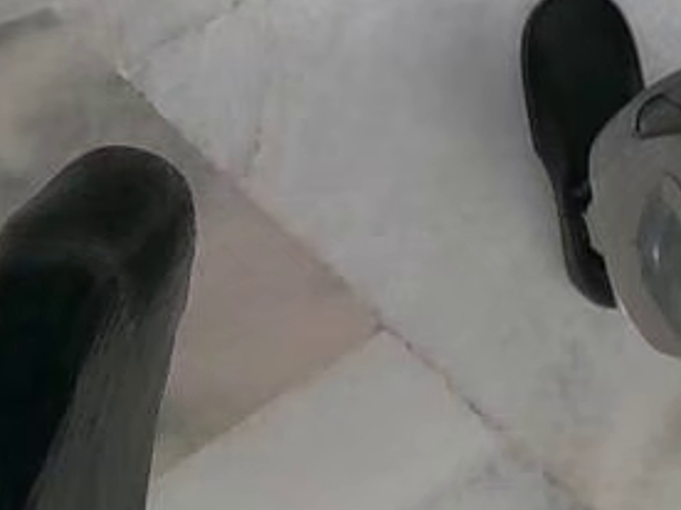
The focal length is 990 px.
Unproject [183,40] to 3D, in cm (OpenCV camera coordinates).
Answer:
(-9.4, -13.1, 60.5)

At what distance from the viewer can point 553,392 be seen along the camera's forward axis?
0.626 metres

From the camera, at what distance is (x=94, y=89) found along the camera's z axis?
2.029 ft

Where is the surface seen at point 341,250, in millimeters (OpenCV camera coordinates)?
(2, -4, 622)

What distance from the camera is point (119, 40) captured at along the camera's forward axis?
610 millimetres

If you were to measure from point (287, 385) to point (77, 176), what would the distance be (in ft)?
1.837

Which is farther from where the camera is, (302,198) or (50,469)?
(302,198)

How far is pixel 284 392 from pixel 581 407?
0.186 meters

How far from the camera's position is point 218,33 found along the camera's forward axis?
60.2cm

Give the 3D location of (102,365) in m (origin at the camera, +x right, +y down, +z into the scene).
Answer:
(-0.016, 0.007, 0.070)

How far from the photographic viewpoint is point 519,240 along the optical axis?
608mm

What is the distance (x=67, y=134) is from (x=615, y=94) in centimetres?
33.4

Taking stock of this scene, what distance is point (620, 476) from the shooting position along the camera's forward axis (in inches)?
24.94

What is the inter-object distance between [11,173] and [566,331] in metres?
0.361

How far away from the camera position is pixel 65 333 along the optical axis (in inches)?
2.67

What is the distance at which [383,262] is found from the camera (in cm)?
62.1

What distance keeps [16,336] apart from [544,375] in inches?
22.88

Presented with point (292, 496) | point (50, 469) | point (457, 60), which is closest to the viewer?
point (50, 469)

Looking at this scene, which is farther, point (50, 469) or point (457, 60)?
point (457, 60)

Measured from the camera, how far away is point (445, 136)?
0.601 m

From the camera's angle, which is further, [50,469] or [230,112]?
[230,112]

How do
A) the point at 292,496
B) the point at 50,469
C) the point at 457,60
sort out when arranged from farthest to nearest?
the point at 292,496
the point at 457,60
the point at 50,469
